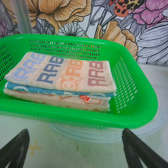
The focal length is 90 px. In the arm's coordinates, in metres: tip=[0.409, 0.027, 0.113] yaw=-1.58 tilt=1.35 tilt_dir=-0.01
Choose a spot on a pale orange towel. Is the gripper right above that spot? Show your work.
Pale orange towel: at (61, 102)
Spot straight below the gripper: (73, 163)
Gap right in the picture: about -0.030 m
Gap up in the picture: about 0.099 m
Picture right, in the arm's axes = (cos(yaw), sin(yaw)) = (cos(-1.58), sin(-1.58)) = (-0.009, -1.000)
Picture up, in the arm's axes = (-sin(yaw), cos(yaw)) = (1.000, -0.009)
Move = gap right * picture right + gap up * picture up = -0.030 * (-0.009, -1.000) + 0.099 * (1.000, -0.009) = (0.099, 0.029) m
Goal = tip + move = (0.409, 0.027) + (0.099, 0.029) = (0.508, 0.056) m
Distance to move = sqrt(0.099^2 + 0.029^2) = 0.103 m
Lined up (within 0.02 m)? 0.103 >= 0.02, so no
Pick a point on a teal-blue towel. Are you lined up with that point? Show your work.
Teal-blue towel: at (46, 90)
Spot straight below the gripper: (73, 163)
Gap right in the picture: about -0.065 m
Gap up in the picture: about 0.117 m
Picture right, in the arm's axes = (cos(yaw), sin(yaw)) = (cos(-1.58), sin(-1.58)) = (-0.009, -1.000)
Picture up, in the arm's axes = (-sin(yaw), cos(yaw)) = (1.000, -0.009)
Move = gap right * picture right + gap up * picture up = -0.065 * (-0.009, -1.000) + 0.117 * (1.000, -0.009) = (0.118, 0.064) m
Goal = tip + move = (0.409, 0.027) + (0.118, 0.064) = (0.527, 0.091) m
Distance to move = sqrt(0.118^2 + 0.064^2) = 0.134 m
Lined up (within 0.02 m)? 0.134 >= 0.02, so no
